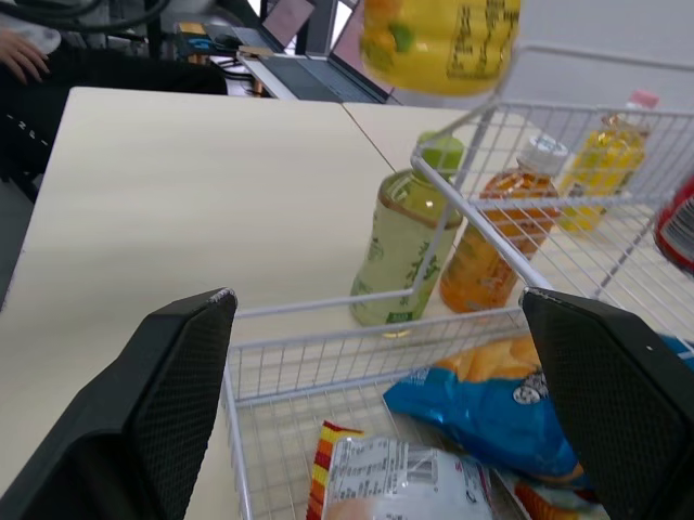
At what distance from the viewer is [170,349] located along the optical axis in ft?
0.221

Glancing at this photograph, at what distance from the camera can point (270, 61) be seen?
1185mm

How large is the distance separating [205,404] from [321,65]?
1311mm

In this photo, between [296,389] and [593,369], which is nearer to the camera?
[593,369]

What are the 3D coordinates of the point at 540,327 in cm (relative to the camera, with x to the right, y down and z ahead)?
(4.4, 1.5, 9.6)

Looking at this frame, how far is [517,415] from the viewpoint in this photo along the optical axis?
0.188 metres

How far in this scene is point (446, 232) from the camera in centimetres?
28.8

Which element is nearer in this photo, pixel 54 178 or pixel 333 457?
pixel 333 457

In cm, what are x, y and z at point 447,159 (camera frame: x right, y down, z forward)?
(6.3, -6.6, 27.3)

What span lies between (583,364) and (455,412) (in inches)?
6.27

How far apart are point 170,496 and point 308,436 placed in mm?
215

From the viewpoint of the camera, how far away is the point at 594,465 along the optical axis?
2.92 inches

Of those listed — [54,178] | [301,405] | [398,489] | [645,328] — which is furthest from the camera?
[54,178]

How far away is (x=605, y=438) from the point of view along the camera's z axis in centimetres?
7.1

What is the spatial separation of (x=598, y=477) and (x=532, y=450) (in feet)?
0.403

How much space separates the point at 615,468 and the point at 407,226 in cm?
21.8

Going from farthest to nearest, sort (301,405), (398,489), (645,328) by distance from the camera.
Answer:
(301,405) > (398,489) > (645,328)

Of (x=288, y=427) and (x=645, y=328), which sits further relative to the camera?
(x=288, y=427)

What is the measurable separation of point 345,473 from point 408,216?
156 millimetres

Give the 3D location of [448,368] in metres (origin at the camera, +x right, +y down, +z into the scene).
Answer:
(0.057, 0.061, 0.244)

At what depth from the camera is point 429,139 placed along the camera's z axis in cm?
26.6

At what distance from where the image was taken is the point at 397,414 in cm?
27.7

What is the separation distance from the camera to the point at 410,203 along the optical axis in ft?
0.904
